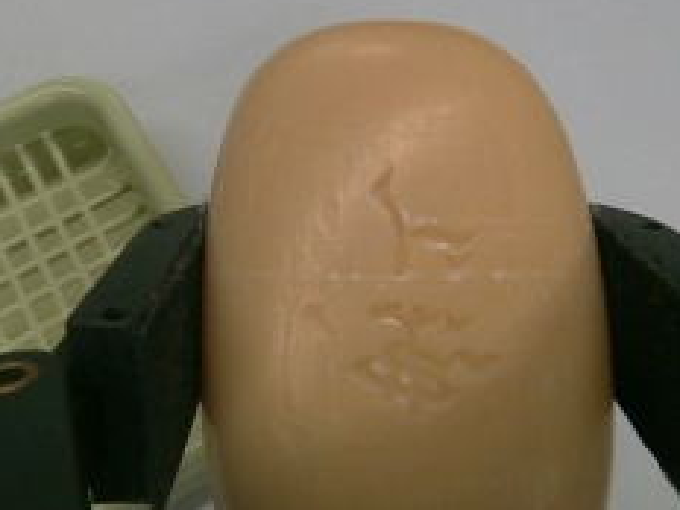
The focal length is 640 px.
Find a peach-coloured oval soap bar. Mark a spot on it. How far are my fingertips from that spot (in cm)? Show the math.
Where the fingertips would meet: at (385, 256), depth: about 11.4 cm
Peach-coloured oval soap bar: at (405, 394), depth: about 7.3 cm
Ahead = object depth - fingertip depth = 7.3 - 11.4 = -4.1 cm
Right of the fingertips: about -0.1 cm
Down from the fingertips: about 1.3 cm
Total distance = sqrt(ahead^2 + right^2 + down^2) = sqrt((-4.1)^2 + (-0.1)^2 + 1.3^2) = 4.3 cm
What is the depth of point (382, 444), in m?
0.072
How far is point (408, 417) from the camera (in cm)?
7.2
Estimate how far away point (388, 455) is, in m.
0.072
